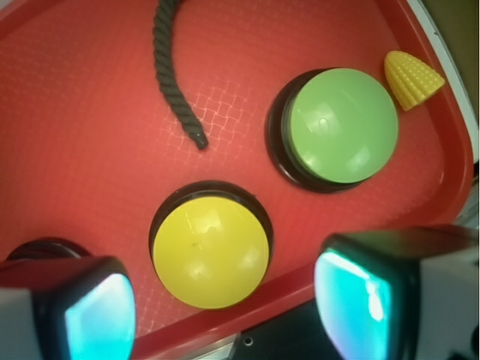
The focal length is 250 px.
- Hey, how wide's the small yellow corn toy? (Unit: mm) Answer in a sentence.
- A grasp on the small yellow corn toy requires a jaw opening of about 28 millimetres.
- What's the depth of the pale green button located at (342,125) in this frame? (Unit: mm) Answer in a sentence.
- The pale green button located at (342,125) has a depth from the camera of 145 millimetres.
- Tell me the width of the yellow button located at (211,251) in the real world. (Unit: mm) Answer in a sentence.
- The width of the yellow button located at (211,251) is 68 millimetres.
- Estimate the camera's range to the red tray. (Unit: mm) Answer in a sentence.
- The red tray appears at a camera distance of 175 millimetres.
